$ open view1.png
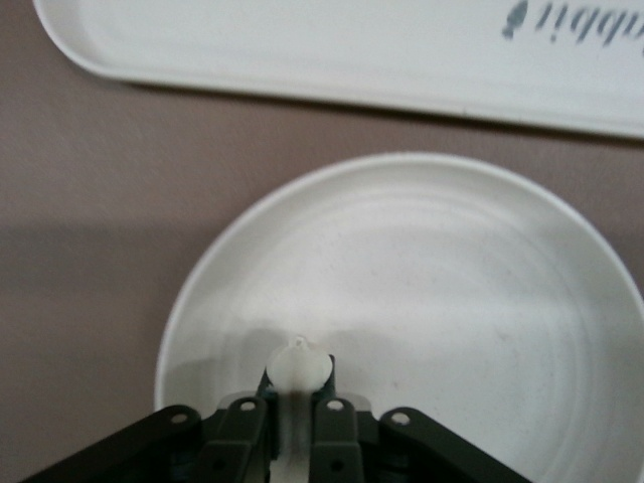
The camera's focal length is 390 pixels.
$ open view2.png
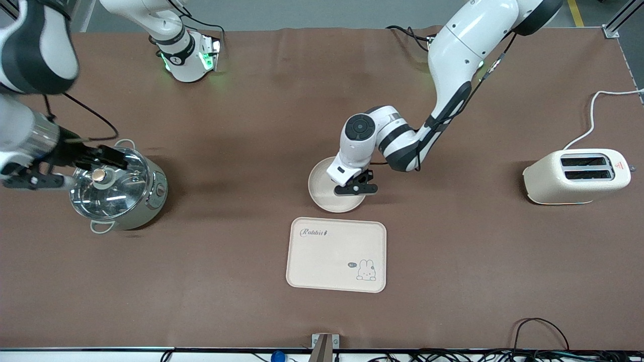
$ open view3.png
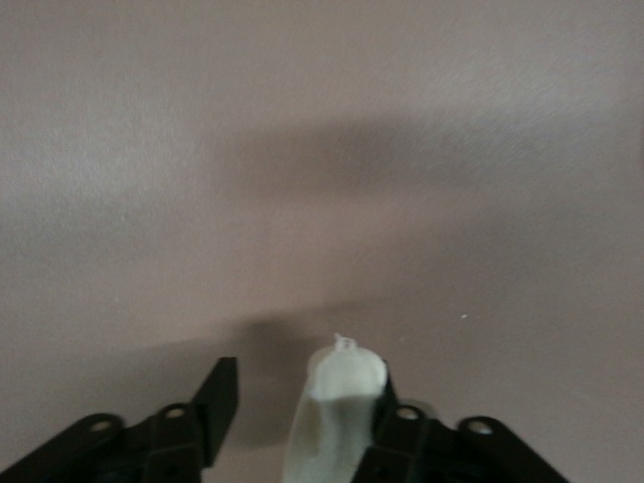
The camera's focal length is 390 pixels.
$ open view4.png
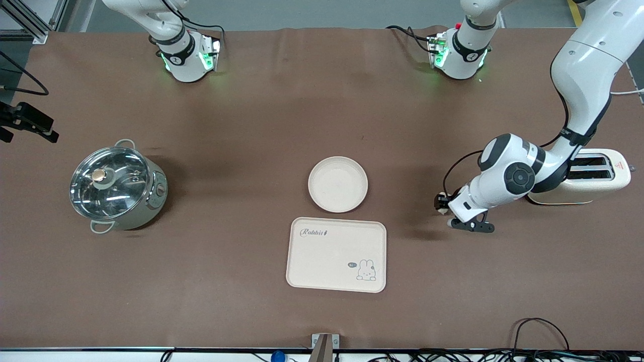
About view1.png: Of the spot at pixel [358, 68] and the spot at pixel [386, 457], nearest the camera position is the spot at pixel [386, 457].
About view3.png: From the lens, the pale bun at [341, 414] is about 135 mm away.
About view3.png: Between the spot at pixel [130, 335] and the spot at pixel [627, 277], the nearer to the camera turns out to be the spot at pixel [130, 335].
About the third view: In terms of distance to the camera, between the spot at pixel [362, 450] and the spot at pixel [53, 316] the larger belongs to the spot at pixel [53, 316].
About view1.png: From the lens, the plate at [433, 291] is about 169 mm away.
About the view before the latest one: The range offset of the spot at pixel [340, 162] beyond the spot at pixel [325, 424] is 38 mm.
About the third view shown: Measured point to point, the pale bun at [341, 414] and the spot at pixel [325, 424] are 7 mm apart.
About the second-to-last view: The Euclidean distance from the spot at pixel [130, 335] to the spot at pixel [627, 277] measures 251 mm.
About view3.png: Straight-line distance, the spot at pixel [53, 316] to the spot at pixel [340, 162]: 145 mm.
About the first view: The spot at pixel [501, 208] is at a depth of 158 mm.
